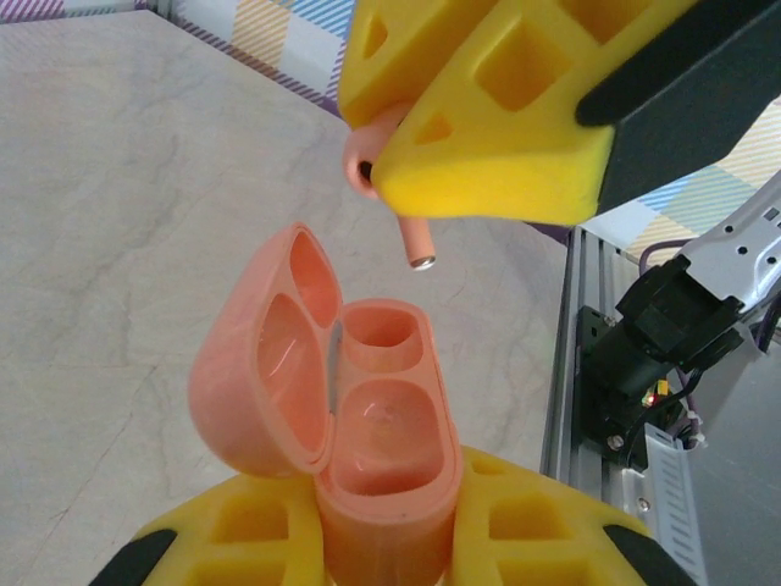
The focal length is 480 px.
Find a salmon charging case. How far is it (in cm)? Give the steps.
Position in the image: (315, 385)
Edges: (232, 292), (452, 522)
Size in the image = sqrt((452 - 232)**2 + (522 - 292)**2) = 318 px
Actual size ~ 4.3 cm
Depth = focal length * actual size / size in the image = 480 * 4.3 / 318 = 6.5 cm
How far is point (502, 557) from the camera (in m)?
0.055
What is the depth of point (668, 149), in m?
0.069
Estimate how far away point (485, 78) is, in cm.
6.8
